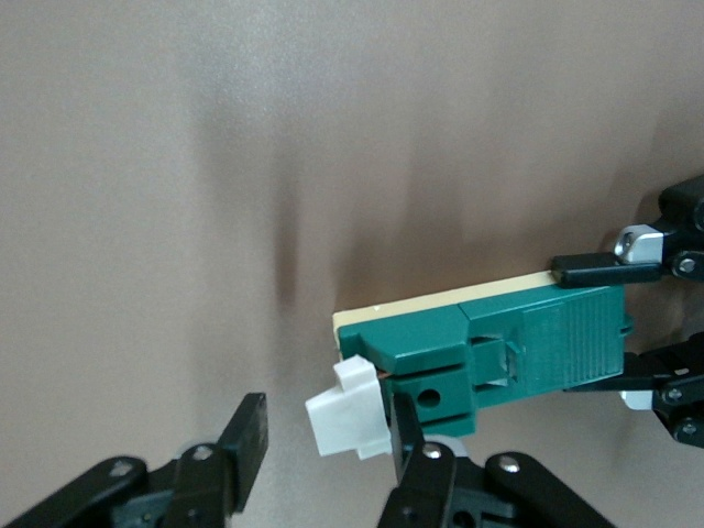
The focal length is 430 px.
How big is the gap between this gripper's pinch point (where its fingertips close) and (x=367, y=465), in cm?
7.1

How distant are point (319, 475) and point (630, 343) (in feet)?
0.559

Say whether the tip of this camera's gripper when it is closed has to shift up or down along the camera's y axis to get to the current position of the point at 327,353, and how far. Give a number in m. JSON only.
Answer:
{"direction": "up", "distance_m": 0.019}

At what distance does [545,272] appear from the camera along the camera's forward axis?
191 millimetres

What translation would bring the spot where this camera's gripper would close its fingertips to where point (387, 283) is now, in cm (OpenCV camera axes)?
(2.6, -5.2, 2.7)

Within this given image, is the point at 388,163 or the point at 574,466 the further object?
the point at 574,466

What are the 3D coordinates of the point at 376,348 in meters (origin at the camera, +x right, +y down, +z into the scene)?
(0.008, 0.031, 0.159)

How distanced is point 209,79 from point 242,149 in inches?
1.10

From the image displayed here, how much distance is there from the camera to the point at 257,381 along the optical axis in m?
0.198

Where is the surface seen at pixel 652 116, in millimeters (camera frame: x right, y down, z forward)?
(127, -64, 180)

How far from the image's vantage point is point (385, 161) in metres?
0.176

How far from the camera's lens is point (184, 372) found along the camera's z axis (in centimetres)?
19.4

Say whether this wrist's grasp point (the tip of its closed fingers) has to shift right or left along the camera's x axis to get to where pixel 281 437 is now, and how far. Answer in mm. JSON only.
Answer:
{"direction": "left", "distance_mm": 25}

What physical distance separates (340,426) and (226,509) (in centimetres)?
6.1

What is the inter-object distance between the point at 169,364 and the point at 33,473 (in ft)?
0.293

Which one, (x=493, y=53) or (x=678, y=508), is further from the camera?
(x=678, y=508)

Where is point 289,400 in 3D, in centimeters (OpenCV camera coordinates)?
(-3.1, 6.5, 20.3)

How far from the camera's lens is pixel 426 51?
0.543ft

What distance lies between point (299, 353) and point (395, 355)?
60mm

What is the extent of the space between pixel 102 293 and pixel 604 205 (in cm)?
22.3

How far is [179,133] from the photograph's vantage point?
167 mm

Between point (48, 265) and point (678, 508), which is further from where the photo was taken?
point (678, 508)

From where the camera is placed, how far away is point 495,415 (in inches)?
8.48

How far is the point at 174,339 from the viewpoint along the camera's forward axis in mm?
189

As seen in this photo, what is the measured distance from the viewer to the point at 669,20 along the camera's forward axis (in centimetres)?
17.0
